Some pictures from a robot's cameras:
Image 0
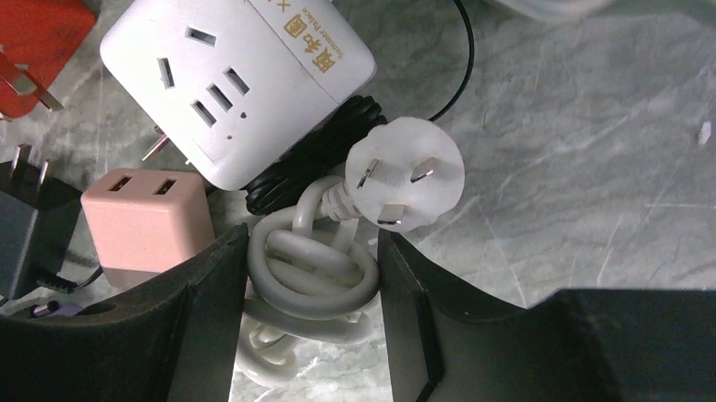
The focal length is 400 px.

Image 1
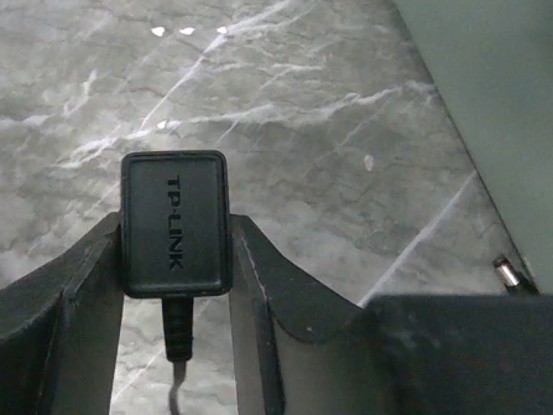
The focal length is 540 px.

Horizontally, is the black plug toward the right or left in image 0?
Left.

